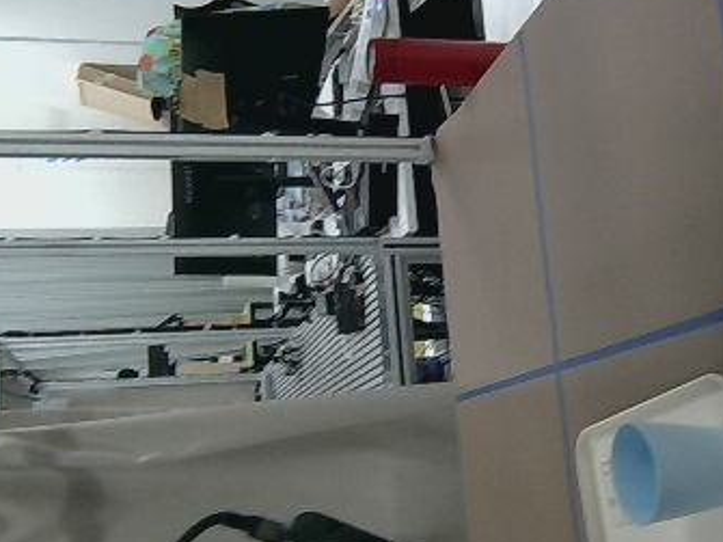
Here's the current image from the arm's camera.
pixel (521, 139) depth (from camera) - 117 cm.
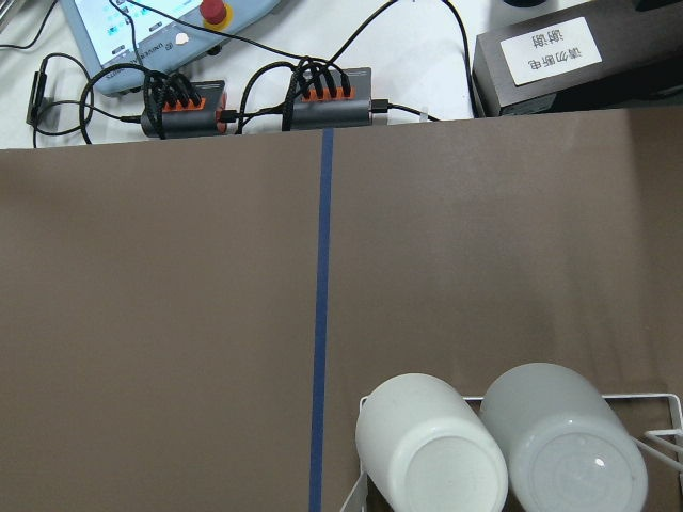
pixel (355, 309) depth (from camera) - 41 cm.
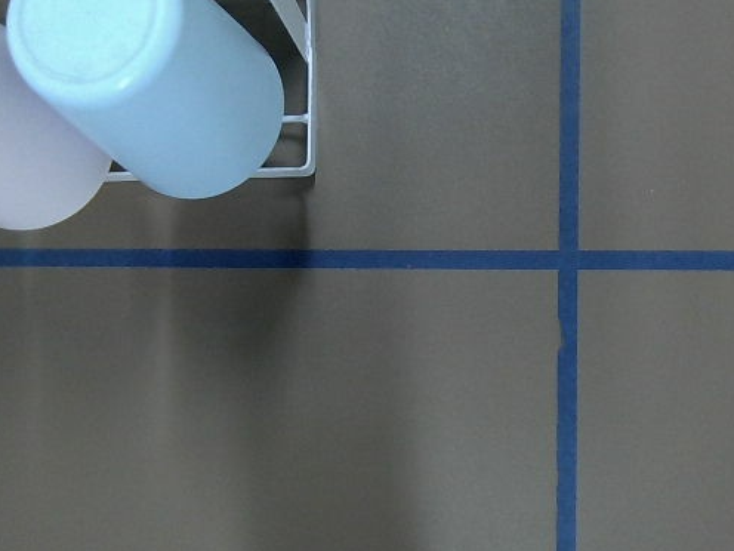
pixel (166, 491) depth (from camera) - 36 cm.
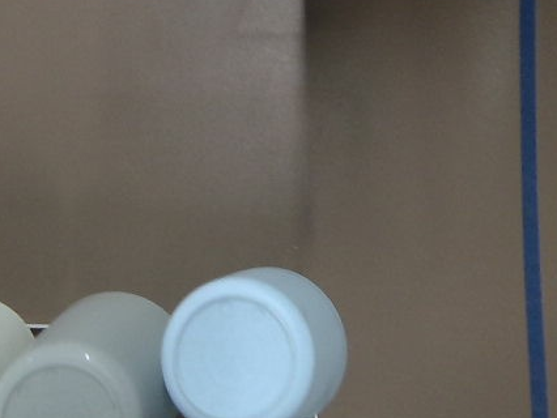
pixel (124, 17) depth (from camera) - 40 cm.
